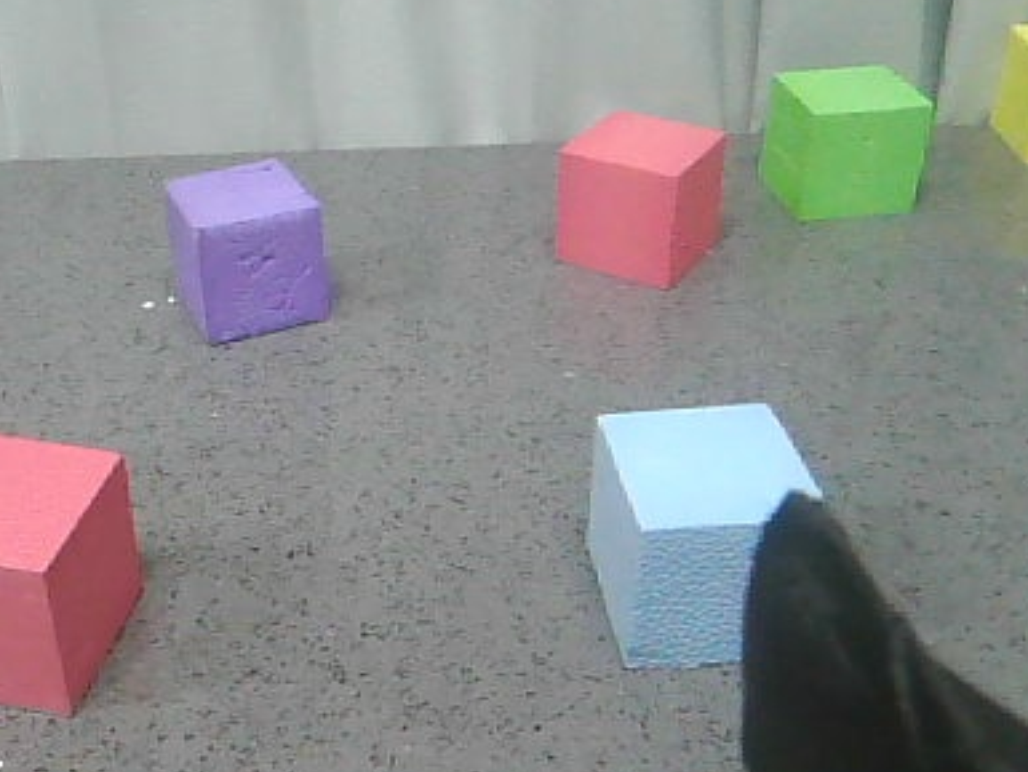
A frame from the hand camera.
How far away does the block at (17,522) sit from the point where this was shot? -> 401mm
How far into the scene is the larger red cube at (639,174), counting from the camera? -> 605mm
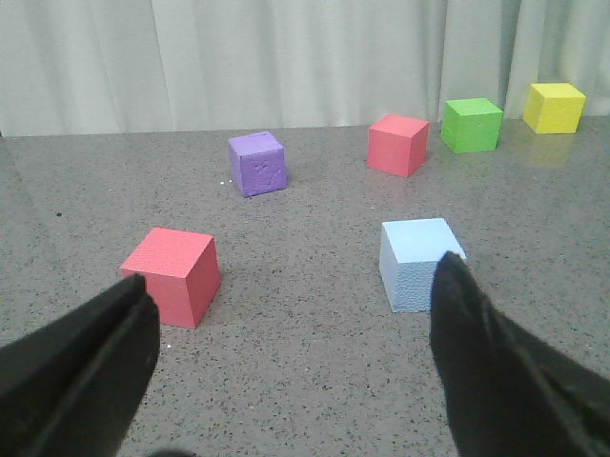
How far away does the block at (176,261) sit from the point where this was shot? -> 400mm
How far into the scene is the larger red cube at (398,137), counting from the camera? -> 605mm
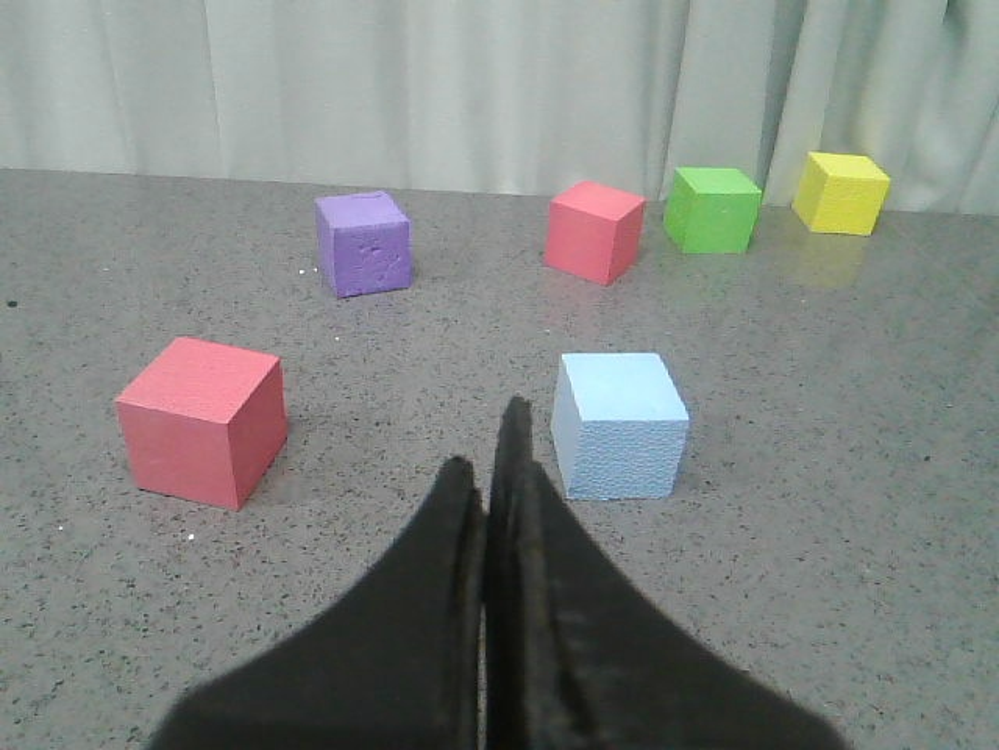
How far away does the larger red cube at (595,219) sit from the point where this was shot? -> 611mm
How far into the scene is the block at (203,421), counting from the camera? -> 375mm
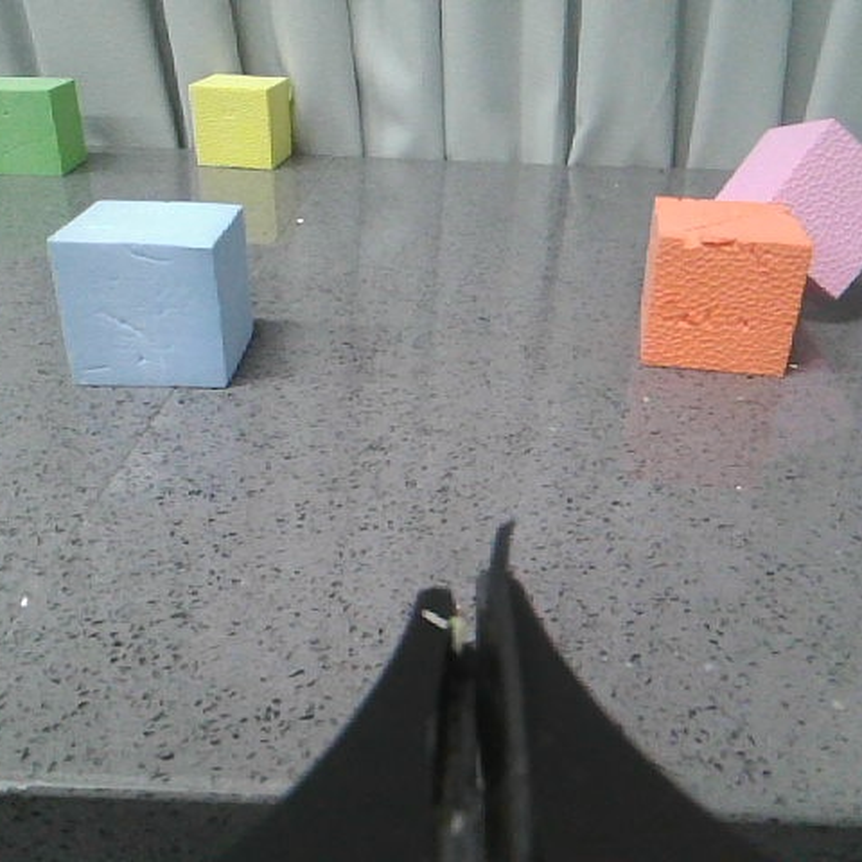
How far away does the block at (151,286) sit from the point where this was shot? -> 334mm
